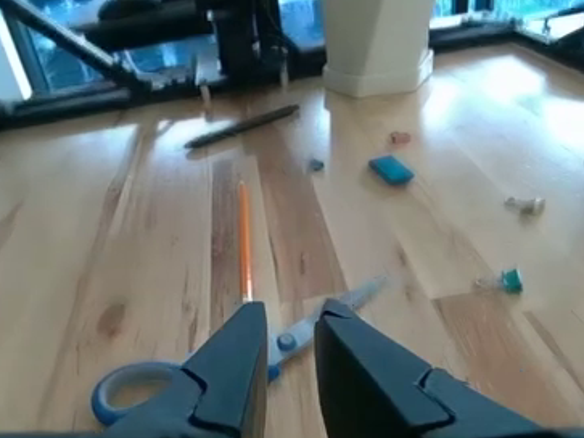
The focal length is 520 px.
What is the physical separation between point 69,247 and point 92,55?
0.386 metres

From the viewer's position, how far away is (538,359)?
0.920 ft

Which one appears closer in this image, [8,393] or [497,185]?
[8,393]

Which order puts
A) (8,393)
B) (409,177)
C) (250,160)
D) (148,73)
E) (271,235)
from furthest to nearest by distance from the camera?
(148,73) → (250,160) → (409,177) → (271,235) → (8,393)

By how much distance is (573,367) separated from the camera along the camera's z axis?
0.896 ft

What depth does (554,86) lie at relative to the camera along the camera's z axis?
60.7 cm

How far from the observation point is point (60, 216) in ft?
1.570

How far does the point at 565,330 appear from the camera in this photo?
29.6 centimetres

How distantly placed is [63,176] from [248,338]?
538mm

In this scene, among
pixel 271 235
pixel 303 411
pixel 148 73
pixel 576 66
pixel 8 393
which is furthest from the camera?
pixel 148 73

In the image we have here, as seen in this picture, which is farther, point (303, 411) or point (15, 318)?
point (15, 318)

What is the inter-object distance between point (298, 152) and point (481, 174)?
0.578 ft

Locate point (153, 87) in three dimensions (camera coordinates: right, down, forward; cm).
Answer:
(-19.6, -18.5, 73.5)

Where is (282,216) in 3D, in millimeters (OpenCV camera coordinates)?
(-9, -2, 434)

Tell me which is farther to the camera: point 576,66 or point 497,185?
point 576,66

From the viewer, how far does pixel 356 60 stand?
0.632 metres

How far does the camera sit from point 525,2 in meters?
3.602

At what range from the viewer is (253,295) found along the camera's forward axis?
13.74 inches

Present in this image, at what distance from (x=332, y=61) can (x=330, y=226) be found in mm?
319

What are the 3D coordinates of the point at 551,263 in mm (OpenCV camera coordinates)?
(165, 29, 348)

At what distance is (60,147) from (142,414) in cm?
65.4

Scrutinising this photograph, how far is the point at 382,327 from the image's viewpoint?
0.311m

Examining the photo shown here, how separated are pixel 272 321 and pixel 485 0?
12.038 ft
